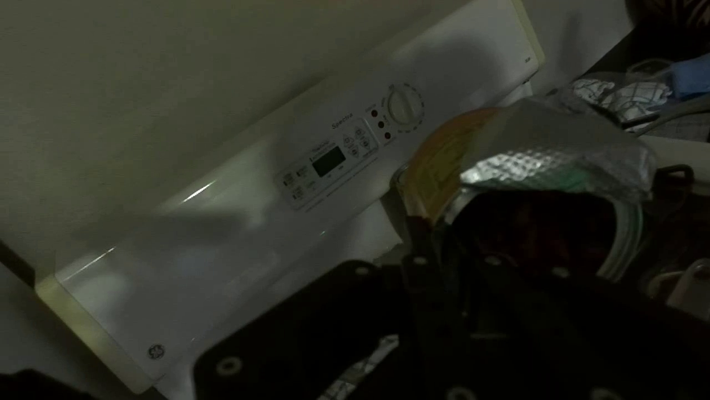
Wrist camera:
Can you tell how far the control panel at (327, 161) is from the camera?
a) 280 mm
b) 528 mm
b
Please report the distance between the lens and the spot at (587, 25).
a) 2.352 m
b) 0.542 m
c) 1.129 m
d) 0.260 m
c
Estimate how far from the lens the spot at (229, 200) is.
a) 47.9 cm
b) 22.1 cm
a
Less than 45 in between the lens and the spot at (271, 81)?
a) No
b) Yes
b
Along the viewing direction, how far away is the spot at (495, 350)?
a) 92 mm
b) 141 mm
a
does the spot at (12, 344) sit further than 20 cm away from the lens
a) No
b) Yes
b
